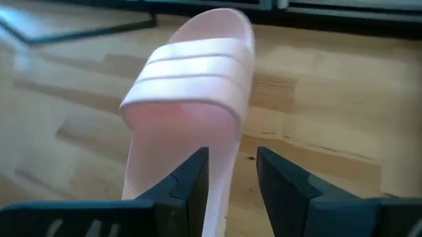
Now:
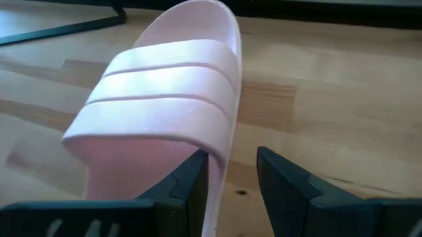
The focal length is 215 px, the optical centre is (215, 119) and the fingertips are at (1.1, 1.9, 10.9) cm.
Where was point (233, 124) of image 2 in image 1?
[247, 98]
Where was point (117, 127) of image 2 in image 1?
[164, 94]
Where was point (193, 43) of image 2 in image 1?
[219, 40]
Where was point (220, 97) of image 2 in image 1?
[238, 78]
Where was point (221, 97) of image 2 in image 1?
[239, 78]
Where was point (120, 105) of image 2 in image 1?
[165, 81]
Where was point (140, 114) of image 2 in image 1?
[181, 87]
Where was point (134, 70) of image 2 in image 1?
[172, 58]
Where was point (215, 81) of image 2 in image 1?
[234, 67]
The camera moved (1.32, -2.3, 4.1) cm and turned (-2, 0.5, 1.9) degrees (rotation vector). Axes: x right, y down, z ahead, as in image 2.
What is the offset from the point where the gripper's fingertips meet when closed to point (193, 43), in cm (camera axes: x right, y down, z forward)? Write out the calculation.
Same point in image 1: (219, 40)
Lens distortion: small
Without the rotation = (219, 40) rotated by (2, -0.5, -1.9) degrees = (214, 31)
Shift in x = 214 - 193 = 21 px
Pixels from centre = 214 - 215 = -1 px
Depth = (focal length * move right - pixels from centre * move ahead) / shift = (215 * 1.32 - (-1) * 4.1) / 21 = (283.8 - (-4.1)) / 21 = 287.9 / 21 = 13.7 cm
Right of the camera = (x - centre x) * depth / focal length = (193 - 215) * 13.7 / 215 = -1.4 cm
Down from the camera = (y - centre y) * depth / focal length = (43 - 119) * 13.7 / 215 = -4.8 cm
From the fingertips = (right, down, depth) - fingertips = (-1.4, -4.8, 13.7) - (1.1, 1.9, 10.9) = (-2.5, -6.7, 2.8) cm
If I closed now, would that point be between the fingertips? no
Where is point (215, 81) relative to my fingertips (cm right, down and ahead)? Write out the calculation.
Same point in image 1: (234, 67)
Lens distortion: small
Without the rotation = (234, 67) rotated by (2, -0.5, -1.9) degrees = (230, 58)
Shift in y = 58 - 81 = -23 px
Pixels from centre = 58 - 119 = -61 px
Depth = (focal length * move down - pixels from centre * move ahead) / shift = (215 * (-2.3) - (-61) * 4.1) / (-23) = (-494.5 - (-250.1)) / (-23) = -244.4 / (-23) = 10.6 cm
Right of the camera = (x - centre x) * depth / focal length = (215 - 215) * 10.6 / 215 = 0.0 cm
Down from the camera = (y - centre y) * depth / focal length = (81 - 119) * 10.6 / 215 = -1.9 cm
From the fingertips = (right, down, depth) - fingertips = (0.0, -1.9, 10.6) - (1.1, 1.9, 10.9) = (-1.1, -3.8, -0.3) cm
If I closed now, would that point be between the fingertips? no
